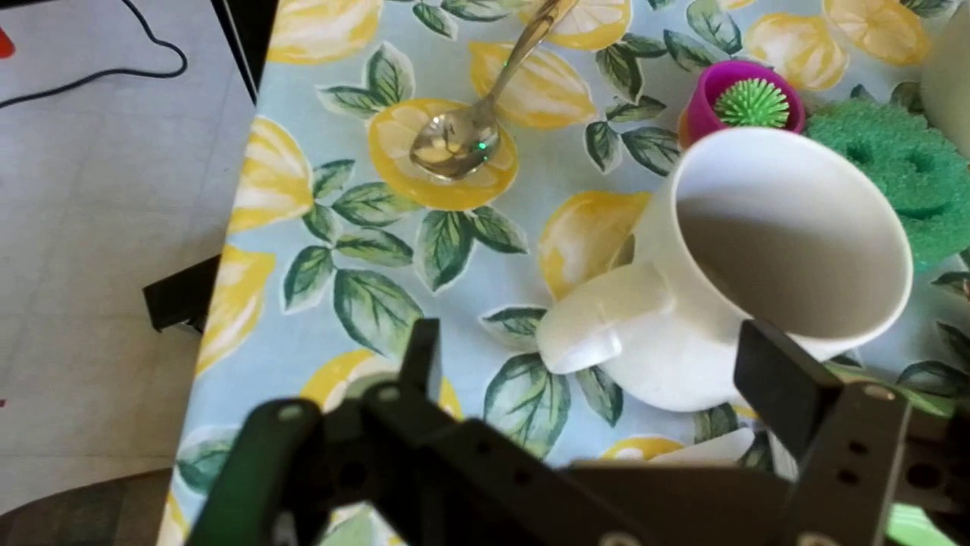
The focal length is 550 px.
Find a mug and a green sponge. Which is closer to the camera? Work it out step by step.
Mug: at (667, 365), depth: about 20.9 cm
Green sponge: at (902, 158), depth: about 28.7 cm
Depths: 20.9 < 28.7
Closer: mug
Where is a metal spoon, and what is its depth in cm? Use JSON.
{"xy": [458, 140], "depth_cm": 27.4}
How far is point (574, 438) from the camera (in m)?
0.237
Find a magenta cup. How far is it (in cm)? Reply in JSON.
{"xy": [703, 106], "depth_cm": 29.2}
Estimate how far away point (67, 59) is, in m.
1.161
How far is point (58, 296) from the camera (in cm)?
96.2
